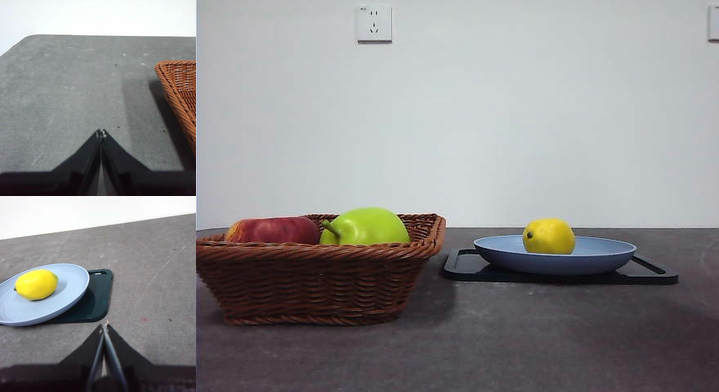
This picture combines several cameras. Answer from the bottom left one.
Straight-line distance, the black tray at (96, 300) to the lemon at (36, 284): 11.2 cm.
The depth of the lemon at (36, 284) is 33.2 cm.
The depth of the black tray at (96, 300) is 33.8 cm.
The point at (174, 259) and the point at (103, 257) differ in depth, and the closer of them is the point at (174, 259).
